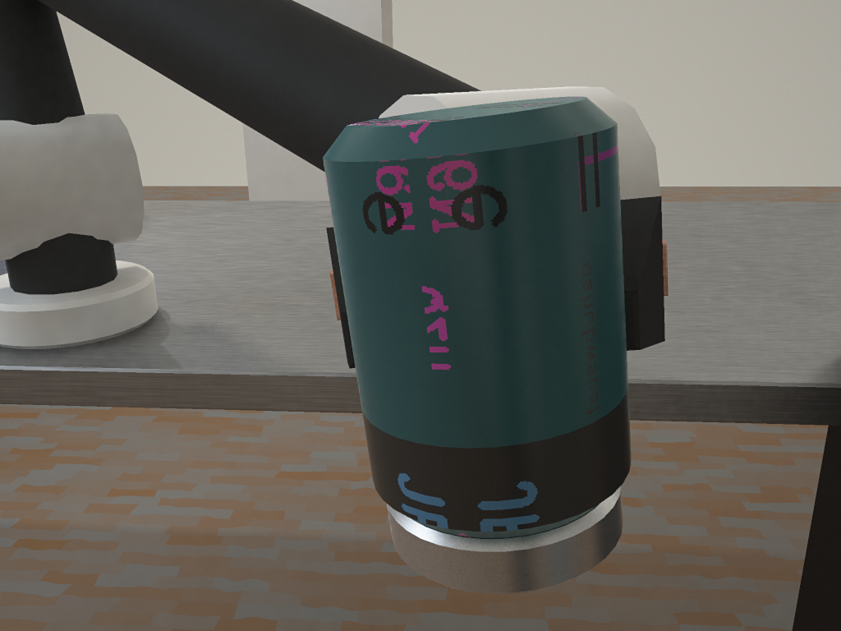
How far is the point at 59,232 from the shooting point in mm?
571

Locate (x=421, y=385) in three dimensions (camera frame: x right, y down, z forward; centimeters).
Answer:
(0.0, 1.5, 16.2)

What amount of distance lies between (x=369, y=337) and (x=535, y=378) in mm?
37

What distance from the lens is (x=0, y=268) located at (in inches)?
31.30

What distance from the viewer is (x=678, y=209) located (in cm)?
104.1

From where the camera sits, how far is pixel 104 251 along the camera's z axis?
0.606 m

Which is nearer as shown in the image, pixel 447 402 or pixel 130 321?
pixel 447 402

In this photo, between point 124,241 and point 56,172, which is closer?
point 56,172

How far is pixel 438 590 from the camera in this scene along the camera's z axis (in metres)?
1.345

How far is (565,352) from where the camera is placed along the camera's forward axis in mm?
158

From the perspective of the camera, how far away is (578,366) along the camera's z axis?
0.528 feet

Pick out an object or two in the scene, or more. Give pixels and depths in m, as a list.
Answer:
- jar (489, 334): 0.154 m

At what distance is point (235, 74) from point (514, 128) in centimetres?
32.9

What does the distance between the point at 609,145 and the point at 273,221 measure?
0.877m

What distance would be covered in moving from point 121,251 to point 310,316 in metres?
0.335

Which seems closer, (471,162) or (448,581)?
(471,162)

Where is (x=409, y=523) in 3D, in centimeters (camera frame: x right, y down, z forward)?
(-0.3, 5.0, 18.5)

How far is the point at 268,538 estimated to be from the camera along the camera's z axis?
1495 mm
